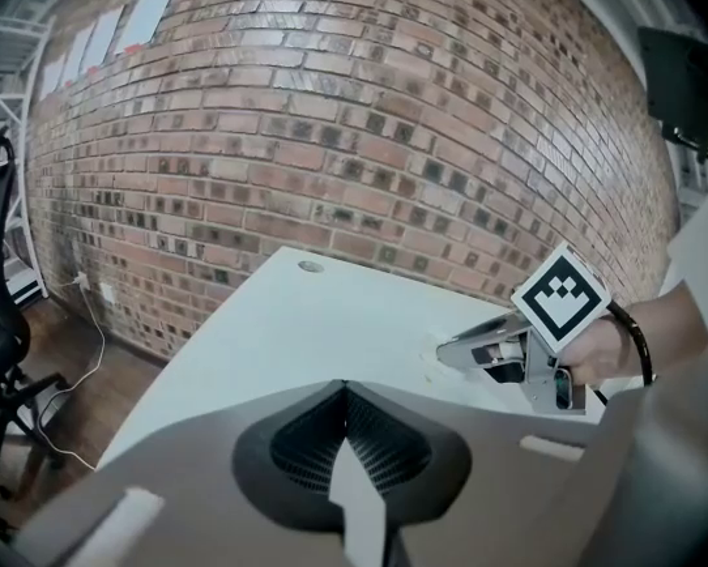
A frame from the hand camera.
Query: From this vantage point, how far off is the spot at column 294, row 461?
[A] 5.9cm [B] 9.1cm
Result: A
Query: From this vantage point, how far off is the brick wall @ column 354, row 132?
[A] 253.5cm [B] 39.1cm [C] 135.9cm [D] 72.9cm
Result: B
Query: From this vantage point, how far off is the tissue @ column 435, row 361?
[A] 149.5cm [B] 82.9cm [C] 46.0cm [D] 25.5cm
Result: D
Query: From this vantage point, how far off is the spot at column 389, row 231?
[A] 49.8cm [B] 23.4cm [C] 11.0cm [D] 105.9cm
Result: A
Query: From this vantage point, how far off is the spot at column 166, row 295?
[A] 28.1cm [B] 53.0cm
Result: B
